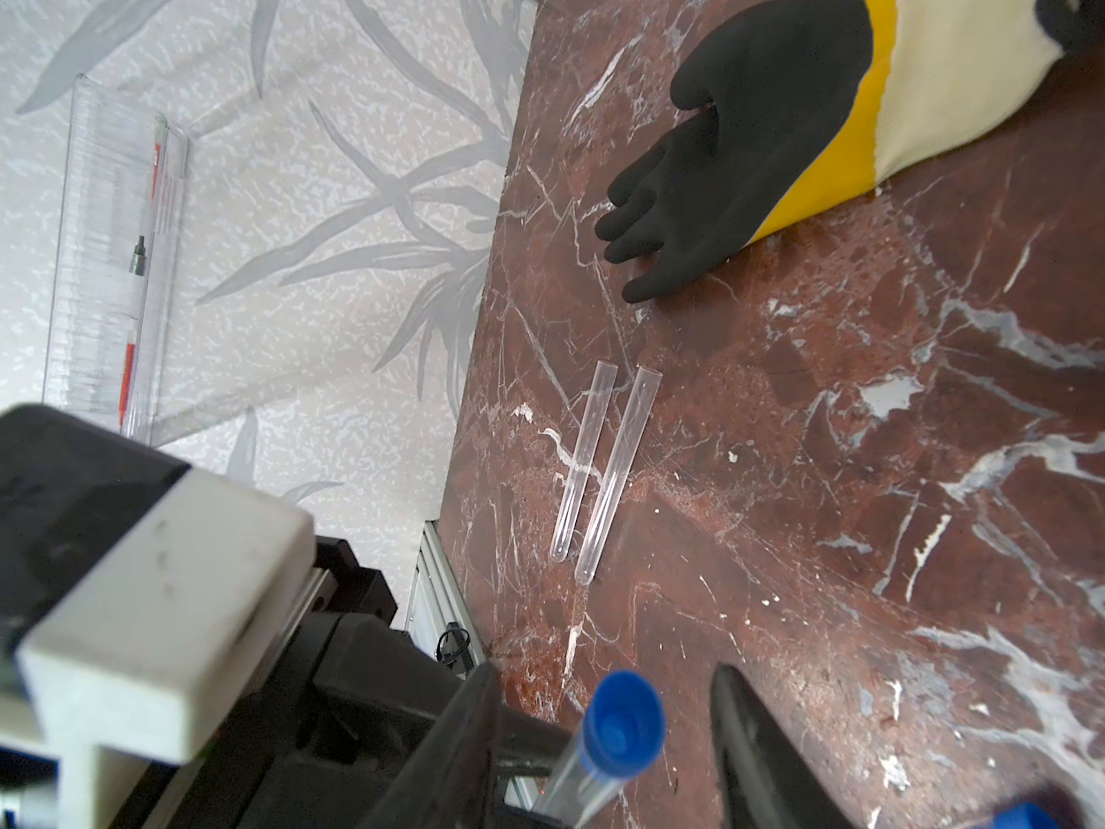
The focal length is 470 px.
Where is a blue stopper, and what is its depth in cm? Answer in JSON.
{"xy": [623, 727], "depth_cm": 9.1}
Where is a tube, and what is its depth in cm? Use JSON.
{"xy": [605, 372], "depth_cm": 34.1}
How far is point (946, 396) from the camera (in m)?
0.162
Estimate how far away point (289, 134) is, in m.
0.536
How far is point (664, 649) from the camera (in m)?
0.262
